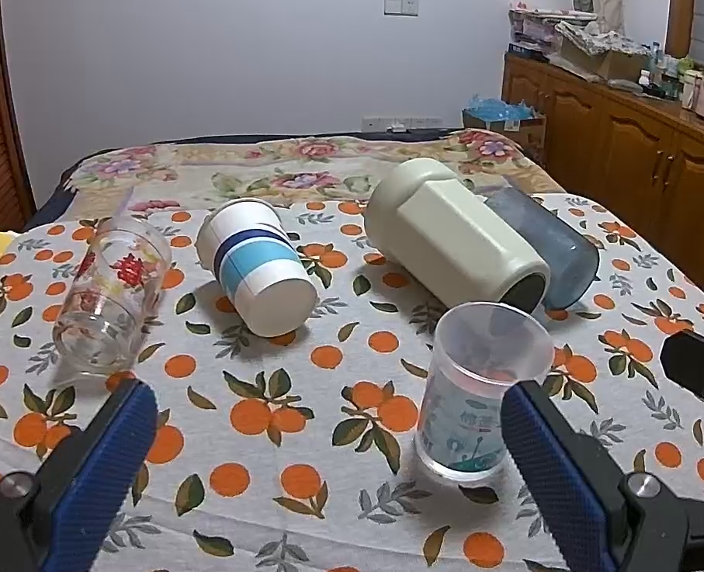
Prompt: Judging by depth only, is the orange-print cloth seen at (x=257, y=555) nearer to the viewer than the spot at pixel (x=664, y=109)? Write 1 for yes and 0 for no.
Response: 1

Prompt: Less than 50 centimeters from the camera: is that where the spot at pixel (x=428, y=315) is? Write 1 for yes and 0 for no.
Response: 1

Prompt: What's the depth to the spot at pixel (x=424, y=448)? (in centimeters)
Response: 24.0 centimeters.

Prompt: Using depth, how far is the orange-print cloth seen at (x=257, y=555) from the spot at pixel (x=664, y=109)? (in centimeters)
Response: 180.2 centimeters.

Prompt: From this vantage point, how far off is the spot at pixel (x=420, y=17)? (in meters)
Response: 2.031 meters.

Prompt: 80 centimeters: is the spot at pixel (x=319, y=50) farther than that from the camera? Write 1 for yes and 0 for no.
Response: 1

